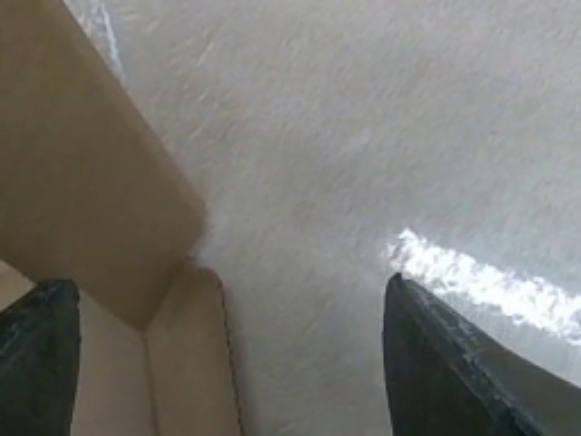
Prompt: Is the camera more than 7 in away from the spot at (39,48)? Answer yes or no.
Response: no

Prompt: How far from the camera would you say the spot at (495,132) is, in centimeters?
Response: 19.5

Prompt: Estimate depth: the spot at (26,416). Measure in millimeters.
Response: 111

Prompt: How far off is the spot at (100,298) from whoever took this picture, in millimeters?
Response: 171

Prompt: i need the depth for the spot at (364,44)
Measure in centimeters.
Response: 20.3

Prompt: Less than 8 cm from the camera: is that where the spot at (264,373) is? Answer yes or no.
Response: no

